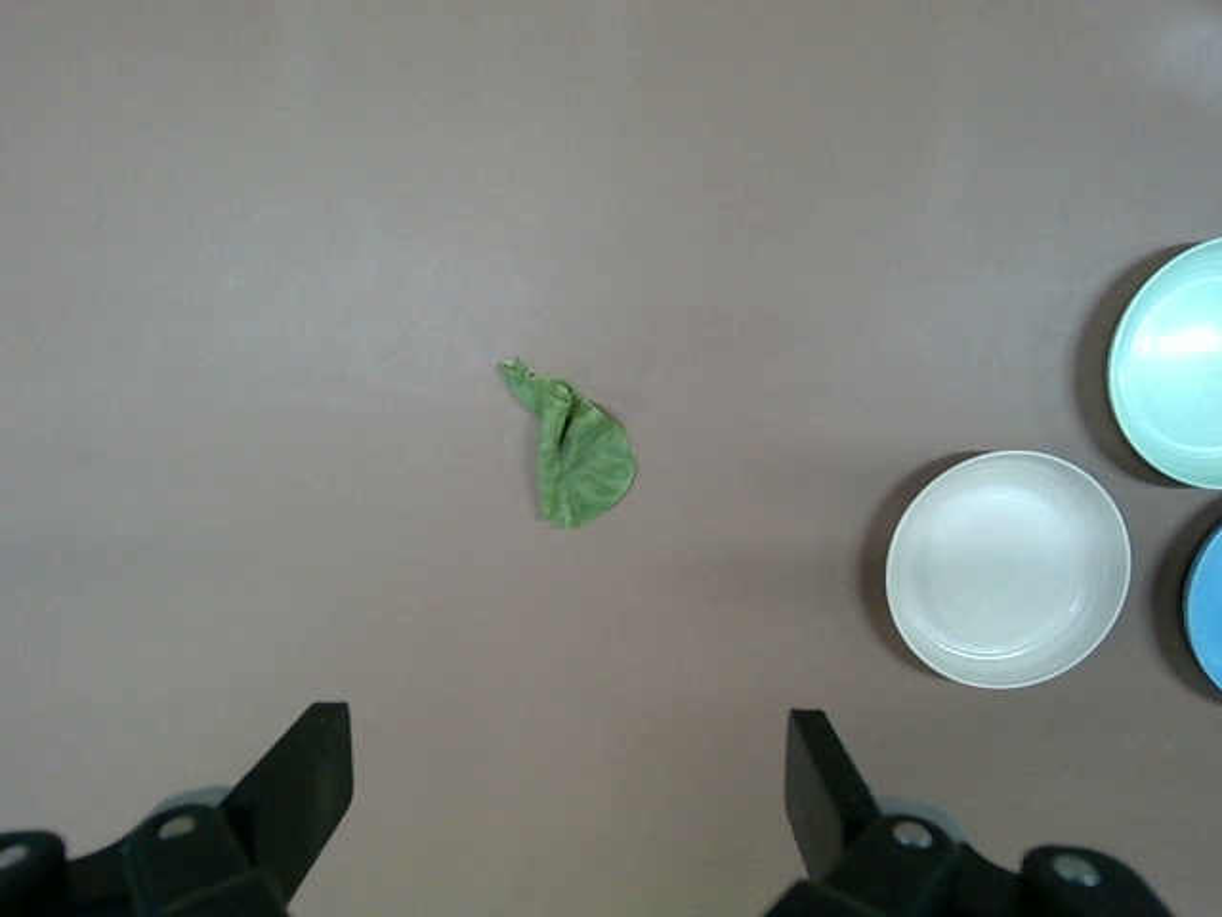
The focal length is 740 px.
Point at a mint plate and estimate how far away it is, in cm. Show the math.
Position in the image: (1175, 363)
Opposite edges: (1164, 264), (1164, 474)
Span in pixels = 474 - 264 = 210 px
Real span: about 16.4 cm
Distance from the camera = focal length * real span / span in pixels = 740 * 16.4 / 210 = 57.8 cm
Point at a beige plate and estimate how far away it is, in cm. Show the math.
Position in the image: (1011, 566)
Opposite edges: (886, 570), (1131, 570)
Span in pixels = 1131 - 886 = 245 px
Real span: about 19.8 cm
Distance from the camera = focal length * real span / span in pixels = 740 * 19.8 / 245 = 59.8 cm
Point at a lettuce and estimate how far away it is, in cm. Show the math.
Position in the image: (575, 455)
Opposite edges: (536, 446), (619, 423)
Span in pixels = sqrt((619 - 536)^2 + (446 - 423)^2) = 86 px
Real span: about 7.0 cm
Distance from the camera = focal length * real span / span in pixels = 740 * 7.0 / 86 = 60.2 cm
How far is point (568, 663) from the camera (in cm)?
63.4
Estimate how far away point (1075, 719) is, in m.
0.63
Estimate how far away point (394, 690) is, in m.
0.64
